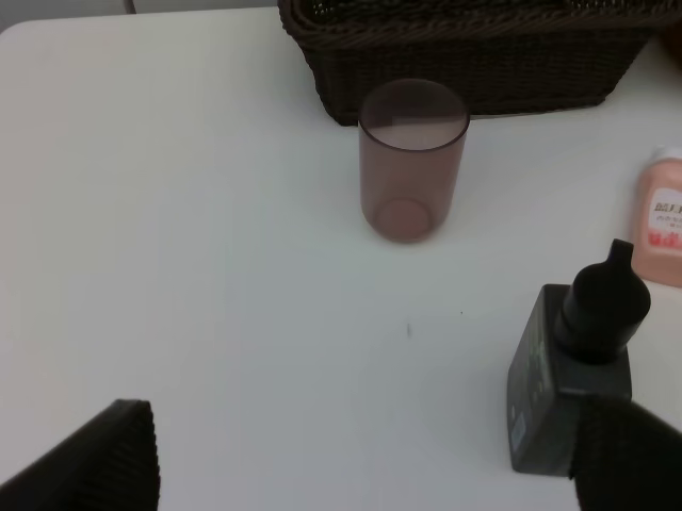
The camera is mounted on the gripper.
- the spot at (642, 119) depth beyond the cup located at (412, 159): 6 in
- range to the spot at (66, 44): 24 in
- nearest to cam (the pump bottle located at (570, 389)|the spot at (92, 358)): the pump bottle located at (570, 389)
